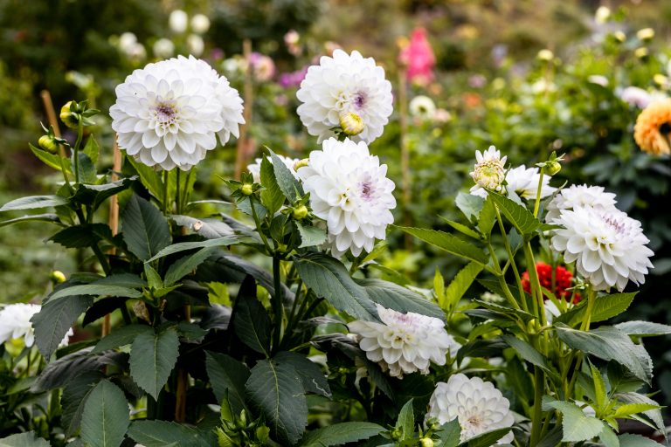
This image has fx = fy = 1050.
Distance from camera to point x=577, y=238: does it exceed 700 mm? (yes/no)
yes
Depth of the red flower at x=548, y=281 from the viewer?
~1082 mm
Tell me the distance from the camera to the dark green leaf at x=448, y=244.
~897 mm
Does the serrated green leaf at x=609, y=347 fall at a range of less than 2000 mm from the camera? (yes/no)
yes
In this picture, how far from the camera is the green stem at x=276, y=302?
~921 mm
For the log: distance between the red flower at x=548, y=281 and the dark green leaf at x=448, y=244?
~226 mm
